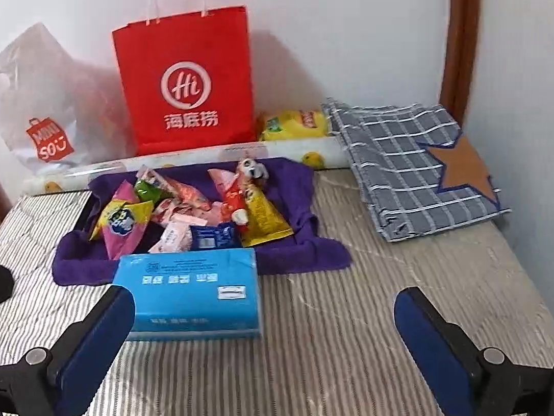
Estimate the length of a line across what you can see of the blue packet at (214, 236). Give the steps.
Physical size ≈ 5.7 cm
Edges: (192, 238), (238, 234)
Size in the image = √((238 − 192)² + (238 − 234)²) = 46 px
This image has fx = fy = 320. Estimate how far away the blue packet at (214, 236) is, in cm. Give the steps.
Depth = focal length × physical size ÷ size in the image = 320 × 5.7 ÷ 46 = 39.7 cm
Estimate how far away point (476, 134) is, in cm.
58.4
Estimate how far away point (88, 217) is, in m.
0.434
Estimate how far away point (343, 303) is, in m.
0.338
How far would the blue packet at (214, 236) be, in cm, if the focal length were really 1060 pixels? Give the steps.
Depth = focal length × physical size ÷ size in the image = 1060 × 5.7 ÷ 46 = 131.3 cm
